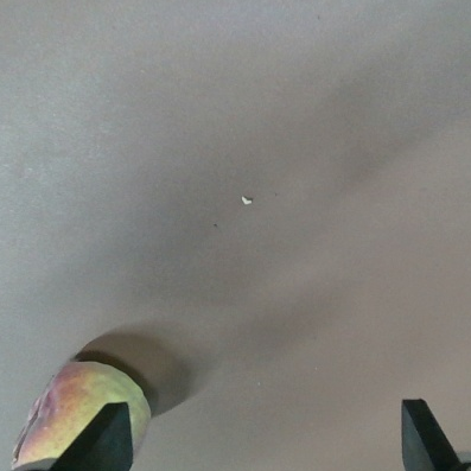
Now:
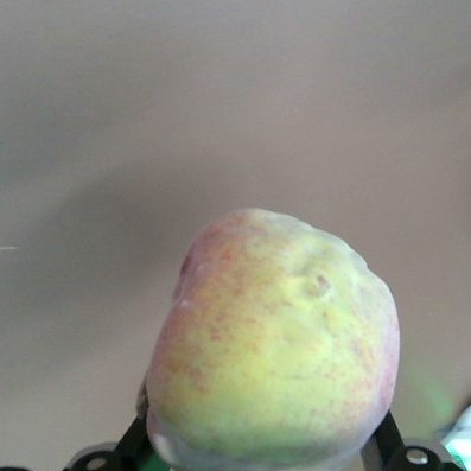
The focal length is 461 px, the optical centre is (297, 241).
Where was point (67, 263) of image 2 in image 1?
[311, 227]
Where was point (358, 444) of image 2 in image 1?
moved
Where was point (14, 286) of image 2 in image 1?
[247, 259]
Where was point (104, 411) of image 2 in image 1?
[331, 430]
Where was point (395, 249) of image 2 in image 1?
out of view
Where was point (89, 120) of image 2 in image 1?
[362, 11]
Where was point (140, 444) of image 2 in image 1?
on the gripper
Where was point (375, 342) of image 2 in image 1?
moved
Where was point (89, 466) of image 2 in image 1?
on the gripper
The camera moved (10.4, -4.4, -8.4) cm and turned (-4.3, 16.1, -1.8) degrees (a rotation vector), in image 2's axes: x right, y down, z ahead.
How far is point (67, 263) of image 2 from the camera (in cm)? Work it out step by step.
Same point in image 1: (311, 227)
Lens distortion: small
With the camera's turn undone = (311, 227) rotated by (4.3, -16.1, 1.8) degrees = (180, 189)
Shift in x = 180 - 67 = 113 px
Pixels from centre = 180 - 297 = -117 px
Depth = (focal length * move right - pixels from centre * move ahead) / shift = (461 * 10.4 - (-117) * (-8.4)) / 113 = (4794.4 - 982.8) / 113 = 3811.6 / 113 = 33.7 cm
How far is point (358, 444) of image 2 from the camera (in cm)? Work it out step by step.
Same point in image 1: it moved, so can't triangulate
Estimated depth ≈ 11.2 cm
